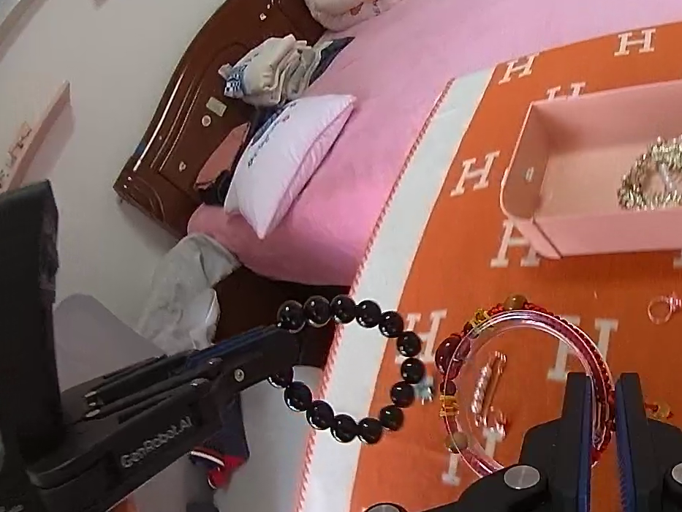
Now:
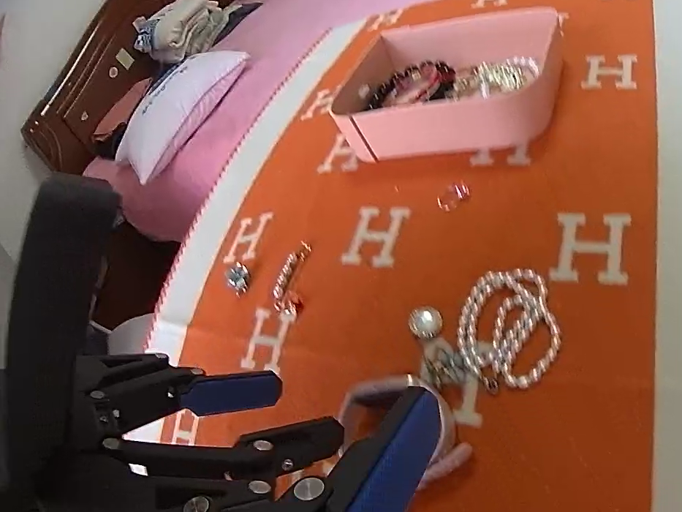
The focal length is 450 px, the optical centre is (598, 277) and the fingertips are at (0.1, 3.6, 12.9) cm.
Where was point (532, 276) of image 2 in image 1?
out of view
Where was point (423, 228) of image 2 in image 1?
[636, 344]
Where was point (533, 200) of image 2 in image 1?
out of view
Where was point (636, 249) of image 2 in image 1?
out of view
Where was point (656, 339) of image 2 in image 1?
out of view
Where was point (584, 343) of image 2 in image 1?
out of view
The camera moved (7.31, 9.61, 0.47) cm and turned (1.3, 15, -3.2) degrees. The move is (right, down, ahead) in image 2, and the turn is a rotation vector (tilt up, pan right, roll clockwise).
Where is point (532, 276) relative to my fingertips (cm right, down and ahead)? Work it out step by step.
Same point in image 1: out of view, so can't triangulate
Depth ≈ 29.5 cm
Right of the camera = (x - centre x) × depth / focal length = (532 - 598) × 29.5 / 450 = -4.3 cm
Down from the camera = (y - centre y) × depth / focal length = (276 - 277) × 29.5 / 450 = -0.1 cm
From the fingertips = (right, down, depth) - fingertips = (-4.3, -0.1, 29.5) - (0.1, 3.6, 12.9) = (-4.4, -3.7, 16.6) cm
Between the fingers? no
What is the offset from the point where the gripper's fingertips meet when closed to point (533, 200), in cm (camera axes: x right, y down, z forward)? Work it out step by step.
Same point in image 1: out of view, so can't triangulate
Depth ≈ 33.1 cm
Right of the camera = (x - centre x) × depth / focal length = (533 - 598) × 33.1 / 450 = -4.8 cm
Down from the camera = (y - centre y) × depth / focal length = (200 - 277) × 33.1 / 450 = -5.7 cm
From the fingertips = (right, down, depth) - fingertips = (-4.8, -5.7, 33.1) - (0.1, 3.6, 12.9) = (-4.9, -9.3, 20.2) cm
Between the fingers? no
